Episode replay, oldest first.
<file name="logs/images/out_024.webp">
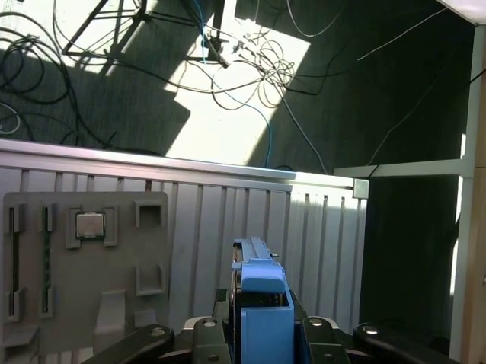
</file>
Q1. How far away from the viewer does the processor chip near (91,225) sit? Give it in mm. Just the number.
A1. 408

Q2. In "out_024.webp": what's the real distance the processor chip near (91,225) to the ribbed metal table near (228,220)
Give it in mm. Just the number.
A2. 204

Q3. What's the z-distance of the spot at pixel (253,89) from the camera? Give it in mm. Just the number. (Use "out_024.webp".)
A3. 1453

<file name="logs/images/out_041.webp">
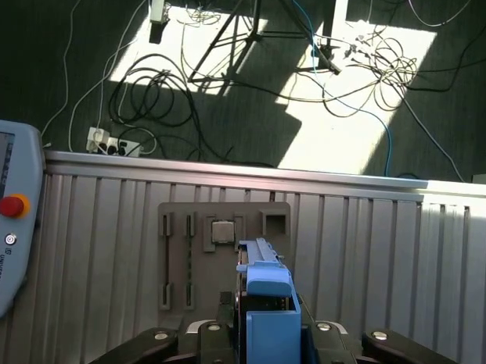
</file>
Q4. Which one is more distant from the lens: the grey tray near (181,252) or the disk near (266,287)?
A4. grey tray

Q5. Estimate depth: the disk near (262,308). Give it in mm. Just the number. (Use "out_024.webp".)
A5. 116

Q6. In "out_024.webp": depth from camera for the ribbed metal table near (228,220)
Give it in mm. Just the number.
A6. 500

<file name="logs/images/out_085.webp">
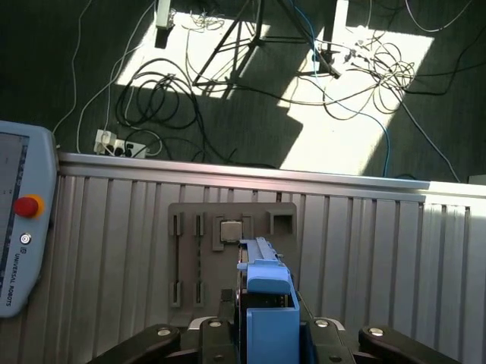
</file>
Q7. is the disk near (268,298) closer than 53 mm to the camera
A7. no

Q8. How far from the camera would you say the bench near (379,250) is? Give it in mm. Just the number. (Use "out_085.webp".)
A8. 497

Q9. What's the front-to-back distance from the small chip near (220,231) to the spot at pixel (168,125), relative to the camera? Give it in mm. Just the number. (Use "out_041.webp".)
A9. 886

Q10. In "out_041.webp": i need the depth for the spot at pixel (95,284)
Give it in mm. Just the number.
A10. 486

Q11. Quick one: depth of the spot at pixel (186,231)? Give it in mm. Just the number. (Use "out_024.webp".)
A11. 474

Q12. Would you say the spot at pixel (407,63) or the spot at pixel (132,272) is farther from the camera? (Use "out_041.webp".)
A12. spot at pixel (407,63)

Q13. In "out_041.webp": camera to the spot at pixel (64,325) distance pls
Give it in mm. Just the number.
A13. 481

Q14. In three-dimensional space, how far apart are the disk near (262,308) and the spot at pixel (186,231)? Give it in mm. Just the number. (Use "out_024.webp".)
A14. 372

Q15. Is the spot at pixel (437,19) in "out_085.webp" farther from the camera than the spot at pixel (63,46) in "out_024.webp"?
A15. yes

